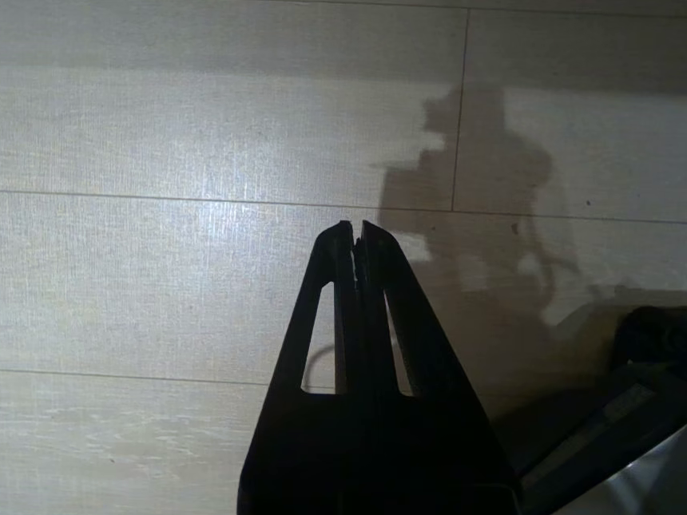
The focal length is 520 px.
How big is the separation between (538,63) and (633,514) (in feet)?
1.288

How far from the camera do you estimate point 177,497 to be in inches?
22.89

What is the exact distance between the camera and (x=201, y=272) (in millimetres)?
535

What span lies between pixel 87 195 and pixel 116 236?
0.051 m

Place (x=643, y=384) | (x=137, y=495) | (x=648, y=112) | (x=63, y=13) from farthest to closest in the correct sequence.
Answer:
(x=137, y=495) → (x=648, y=112) → (x=63, y=13) → (x=643, y=384)

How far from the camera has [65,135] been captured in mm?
505

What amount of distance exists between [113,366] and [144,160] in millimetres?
226

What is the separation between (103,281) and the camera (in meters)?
0.533

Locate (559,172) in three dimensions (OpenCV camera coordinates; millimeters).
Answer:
(215, -86, 534)

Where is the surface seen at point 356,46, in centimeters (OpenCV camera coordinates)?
(1.2, -20.3, 50.4)

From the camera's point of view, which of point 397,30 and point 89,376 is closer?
point 397,30

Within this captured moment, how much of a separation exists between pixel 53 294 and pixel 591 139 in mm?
573

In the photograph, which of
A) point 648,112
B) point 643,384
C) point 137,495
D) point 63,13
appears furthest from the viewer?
point 137,495

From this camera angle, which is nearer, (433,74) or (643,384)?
(643,384)

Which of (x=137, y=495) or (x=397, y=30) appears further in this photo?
(x=137, y=495)

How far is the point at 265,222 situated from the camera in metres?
0.529

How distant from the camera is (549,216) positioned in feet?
1.776

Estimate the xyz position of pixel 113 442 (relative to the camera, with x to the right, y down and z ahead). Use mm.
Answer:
(-259, 208, 566)

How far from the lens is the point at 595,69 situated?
51.8 cm

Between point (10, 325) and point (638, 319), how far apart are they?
2.136ft

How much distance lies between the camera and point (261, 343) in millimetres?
552

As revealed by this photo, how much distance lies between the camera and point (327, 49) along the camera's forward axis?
503 millimetres

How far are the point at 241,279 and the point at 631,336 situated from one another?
394 mm
